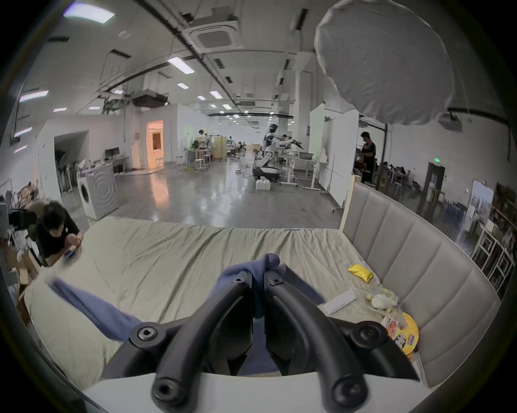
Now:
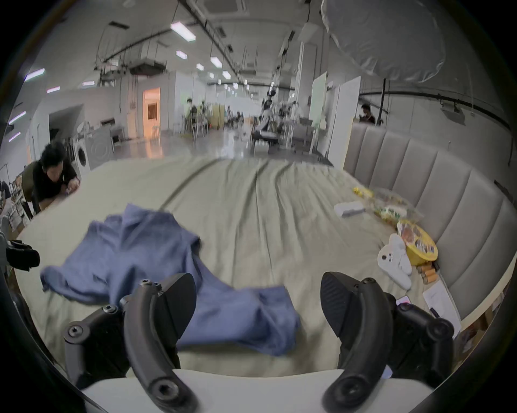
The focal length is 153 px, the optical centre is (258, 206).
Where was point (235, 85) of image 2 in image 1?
[236, 115]
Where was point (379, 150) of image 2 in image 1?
[380, 223]
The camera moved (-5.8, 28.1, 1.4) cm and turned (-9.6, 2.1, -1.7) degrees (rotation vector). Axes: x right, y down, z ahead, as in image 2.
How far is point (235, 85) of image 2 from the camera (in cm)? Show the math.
Same point in image 1: (236, 115)
Lens distortion: too large to triangulate
Estimated depth ≈ 534.8 cm
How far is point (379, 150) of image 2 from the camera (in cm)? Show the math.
Same point in image 1: (380, 223)
Lens distortion: too large to triangulate
Estimated depth ≈ 58.3 cm
